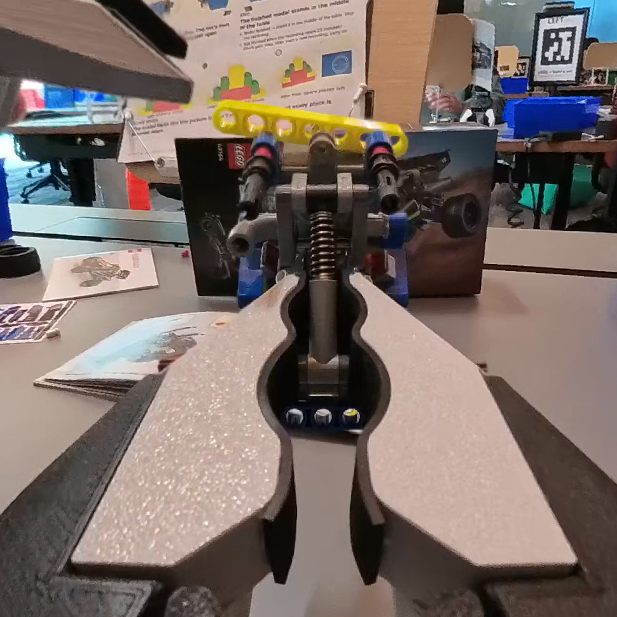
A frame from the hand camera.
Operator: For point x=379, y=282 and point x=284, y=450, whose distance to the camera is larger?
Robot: Point x=379, y=282.
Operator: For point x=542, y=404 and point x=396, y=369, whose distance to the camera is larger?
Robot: Point x=542, y=404.
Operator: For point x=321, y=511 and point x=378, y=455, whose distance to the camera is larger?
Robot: Point x=321, y=511.
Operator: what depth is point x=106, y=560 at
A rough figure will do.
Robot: Roughly 6 cm.
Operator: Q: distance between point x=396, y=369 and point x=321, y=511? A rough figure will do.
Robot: Roughly 16 cm.
